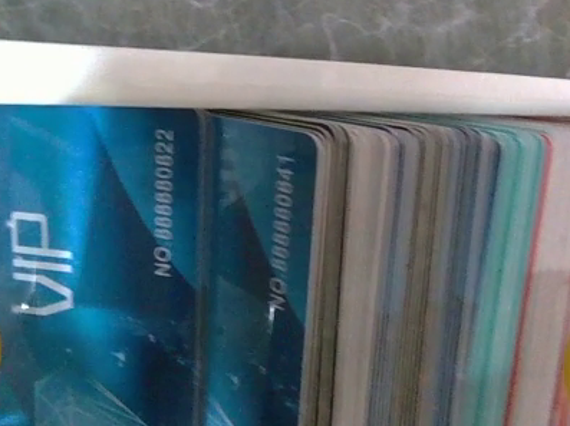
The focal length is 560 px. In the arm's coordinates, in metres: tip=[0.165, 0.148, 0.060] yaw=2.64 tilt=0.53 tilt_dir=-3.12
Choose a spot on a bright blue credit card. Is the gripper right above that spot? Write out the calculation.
Bright blue credit card: at (62, 214)
Going straight down, the gripper lands at: (285, 342)
Gap right in the picture ≈ -0.030 m
Gap up in the picture ≈ 0.020 m
Picture right, in the arm's axes = (cos(yaw), sin(yaw)) = (cos(2.64), sin(2.64)) = (-0.877, 0.481)
Picture up, in the arm's axes = (-sin(yaw), cos(yaw)) = (-0.481, -0.877)
Move = gap right × picture right + gap up × picture up = -0.030 × (-0.877, 0.481) + 0.020 × (-0.481, -0.877) = (0.017, -0.032) m
Target = tip + move = (0.165, 0.148) + (0.017, -0.032) = (0.182, 0.116) m
Length of the move = √(0.017² + (-0.032)²) = 0.036 m
Lined up (within 0.02 m)? 0.036 ≥ 0.02, so no
